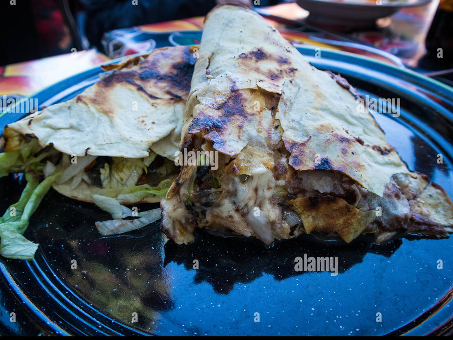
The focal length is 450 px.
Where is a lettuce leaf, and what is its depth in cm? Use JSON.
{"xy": [21, 219], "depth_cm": 23.7}
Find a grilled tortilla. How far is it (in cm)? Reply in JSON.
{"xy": [288, 149], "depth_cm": 22.2}
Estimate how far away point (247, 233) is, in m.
0.225
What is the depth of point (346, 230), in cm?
22.3
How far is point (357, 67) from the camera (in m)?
0.343
